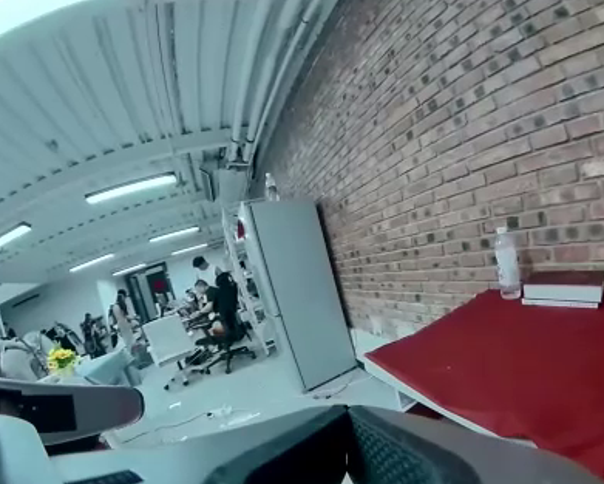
Quick one: depth of pixel column 213, row 385 (m)?
Answer:
~2.20 meters
Camera distance of pixel column 431, row 297 (m)?
Answer:
~0.99 meters
Distance, pixel column 315, row 107 to pixel column 445, row 271 (m)?
Answer:
~1.47 meters
Need the farther of pixel column 315, row 107 and pixel column 445, row 271 from the camera.
Answer:
pixel column 315, row 107
Determine whether pixel column 348, row 350 is positioned farther from the camera than pixel column 227, row 218.
Answer:
no
Give the 3D distance separating pixel column 213, row 385 and pixel column 431, row 297. I need it in m.
Answer:
~2.38 meters
What depth would a depth sensor at the camera report for pixel column 547, row 259 (m)?
Answer:
~0.49 meters
What's the distance between pixel column 348, row 350 and pixel column 547, row 259 (m)?
Answer:
~1.59 meters
